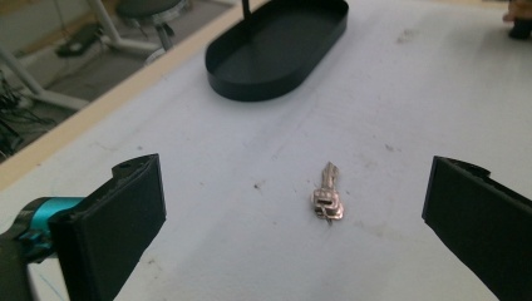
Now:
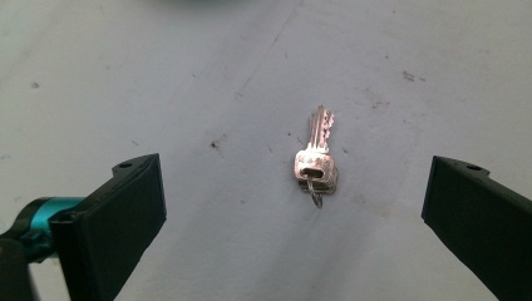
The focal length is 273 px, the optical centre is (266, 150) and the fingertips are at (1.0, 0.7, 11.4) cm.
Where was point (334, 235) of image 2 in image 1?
[341, 248]
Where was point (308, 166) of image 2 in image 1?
[321, 198]
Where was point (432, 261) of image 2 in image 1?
[418, 269]
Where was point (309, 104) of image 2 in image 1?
[322, 163]
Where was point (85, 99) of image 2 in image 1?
[171, 157]
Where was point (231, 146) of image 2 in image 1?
[268, 187]
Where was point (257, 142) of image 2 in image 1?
[286, 185]
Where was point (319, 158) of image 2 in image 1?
[329, 193]
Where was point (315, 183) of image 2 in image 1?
[327, 210]
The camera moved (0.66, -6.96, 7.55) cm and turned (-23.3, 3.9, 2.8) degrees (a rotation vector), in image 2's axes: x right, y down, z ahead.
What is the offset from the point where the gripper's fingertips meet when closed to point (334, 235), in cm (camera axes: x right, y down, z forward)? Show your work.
Match in image 1: (341, 248)
Lens distortion: small
Corrected for the turn = (341, 248) rotated by (23.3, -3.9, -2.8) degrees = (319, 129)
Parallax in y = 129 - 235 = -106 px
Pixels from centre = 129 - 150 = -21 px
Depth = (focal length * move down - pixels from centre * move ahead) / parallax = (273 * (-6.96) - (-21) * 7.55) / (-106) = (-1900.08 - (-158.55)) / (-106) = -1741.53 / (-106) = 16.4 cm
Right of the camera = (x - centre x) * depth / focal length = (334 - 266) * 16.4 / 273 = 4.1 cm
Down from the camera = (y - centre y) * depth / focal length = (235 - 150) * 16.4 / 273 = 5.1 cm
Offset = (right, down, depth) - fingertips = (4.1, 5.1, 16.4) - (1.0, 0.7, 11.4) = (3.1, 4.4, 5.0) cm
Would the fingertips close on that exact spot? no
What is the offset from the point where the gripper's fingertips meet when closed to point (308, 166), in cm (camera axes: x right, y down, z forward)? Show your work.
Match in image 1: (321, 198)
Lens distortion: small
Corrected for the turn = (321, 198) rotated by (23.3, -3.9, -2.8) degrees = (302, 83)
Parallax in y = 83 - 166 = -83 px
Pixels from centre = 83 - 150 = -67 px
Depth = (focal length * move down - pixels from centre * move ahead) / parallax = (273 * (-6.96) - (-67) * 7.55) / (-83) = (-1900.08 - (-505.85)) / (-83) = -1394.23 / (-83) = 16.8 cm
Right of the camera = (x - centre x) * depth / focal length = (308 - 266) * 16.8 / 273 = 2.6 cm
Down from the camera = (y - centre y) * depth / focal length = (166 - 150) * 16.8 / 273 = 1.0 cm
Offset = (right, down, depth) - fingertips = (2.6, 1.0, 16.8) - (1.0, 0.7, 11.4) = (1.6, 0.3, 5.4) cm
Would the fingertips close on that exact spot? no
